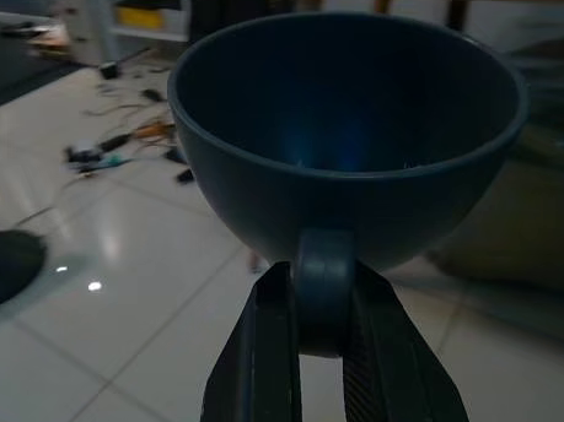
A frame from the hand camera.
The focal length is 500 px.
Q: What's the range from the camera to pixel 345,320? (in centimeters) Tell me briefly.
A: I'd estimate 9.2 cm.
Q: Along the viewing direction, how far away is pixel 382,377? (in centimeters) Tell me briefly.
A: Depth: 7.2 cm.
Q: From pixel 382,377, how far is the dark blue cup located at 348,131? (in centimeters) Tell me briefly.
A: ~11.8 cm
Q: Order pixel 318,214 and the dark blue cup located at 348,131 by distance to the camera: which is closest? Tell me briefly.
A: Pixel 318,214 sits closer.
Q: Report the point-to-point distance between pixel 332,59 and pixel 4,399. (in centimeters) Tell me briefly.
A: Straight line: 105.2 cm.
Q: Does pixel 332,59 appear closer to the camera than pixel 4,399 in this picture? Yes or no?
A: Yes.
